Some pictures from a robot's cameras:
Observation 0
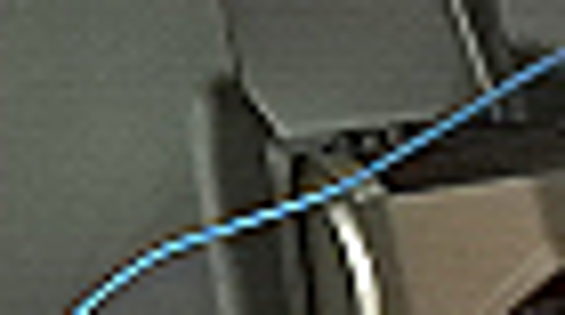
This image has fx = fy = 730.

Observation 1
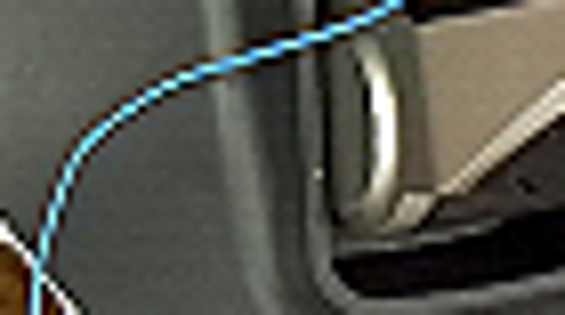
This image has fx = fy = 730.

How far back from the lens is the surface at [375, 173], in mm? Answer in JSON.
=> {"result_mm": 352}
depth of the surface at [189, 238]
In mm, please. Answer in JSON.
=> {"result_mm": 406}
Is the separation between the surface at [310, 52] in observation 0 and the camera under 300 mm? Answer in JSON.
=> {"result": false}
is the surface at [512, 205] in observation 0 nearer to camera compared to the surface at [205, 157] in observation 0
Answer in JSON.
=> {"result": true}
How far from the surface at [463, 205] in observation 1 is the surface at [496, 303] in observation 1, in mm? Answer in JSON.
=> {"result_mm": 103}
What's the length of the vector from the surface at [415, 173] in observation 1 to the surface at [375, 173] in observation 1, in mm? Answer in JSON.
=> {"result_mm": 20}
